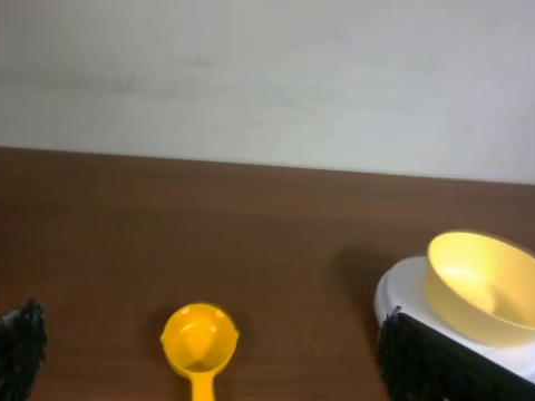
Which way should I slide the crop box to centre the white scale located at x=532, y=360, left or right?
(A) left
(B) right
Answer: B
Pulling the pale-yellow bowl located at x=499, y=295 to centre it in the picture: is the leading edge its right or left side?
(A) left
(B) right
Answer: A
